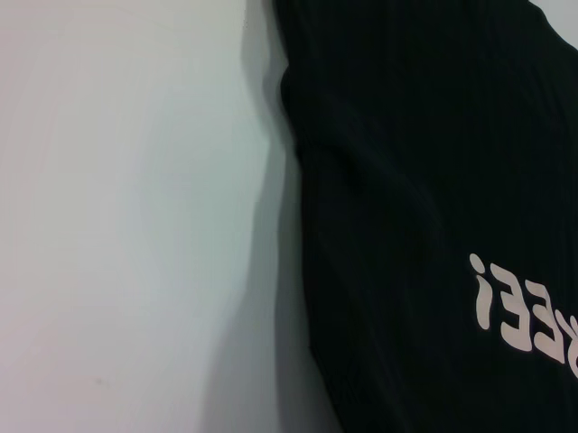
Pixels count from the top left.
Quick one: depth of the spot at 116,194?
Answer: approximately 19.3 cm
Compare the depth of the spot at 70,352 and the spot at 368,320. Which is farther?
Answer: the spot at 368,320
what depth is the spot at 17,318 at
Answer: approximately 15.5 cm
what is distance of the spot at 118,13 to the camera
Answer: approximately 22.9 cm
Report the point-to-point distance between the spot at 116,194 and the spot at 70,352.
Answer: approximately 5.7 cm
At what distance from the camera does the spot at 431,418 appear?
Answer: approximately 24.6 cm
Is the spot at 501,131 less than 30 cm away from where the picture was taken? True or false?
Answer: false
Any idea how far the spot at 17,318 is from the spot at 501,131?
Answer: approximately 39.8 cm
